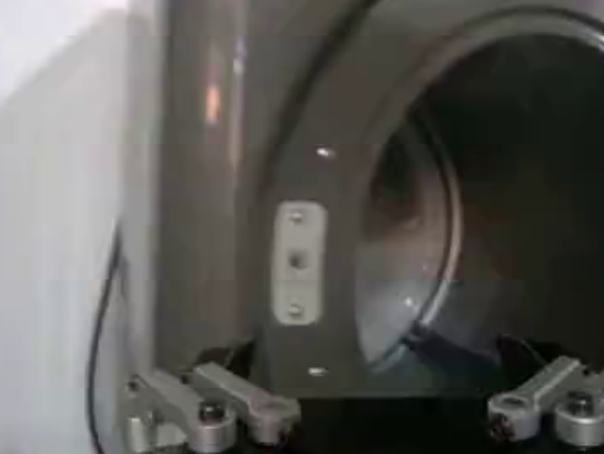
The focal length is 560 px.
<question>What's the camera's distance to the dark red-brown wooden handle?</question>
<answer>dark red-brown wooden handle not visible</answer>
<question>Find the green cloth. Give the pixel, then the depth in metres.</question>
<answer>no green cloth in this image</answer>
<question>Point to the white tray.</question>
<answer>not found</answer>
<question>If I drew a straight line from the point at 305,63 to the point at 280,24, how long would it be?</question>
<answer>0.030 m</answer>
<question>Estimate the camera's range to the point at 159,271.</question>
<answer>0.394 m</answer>
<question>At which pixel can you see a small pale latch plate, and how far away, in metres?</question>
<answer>300,261, 0.403 m</answer>
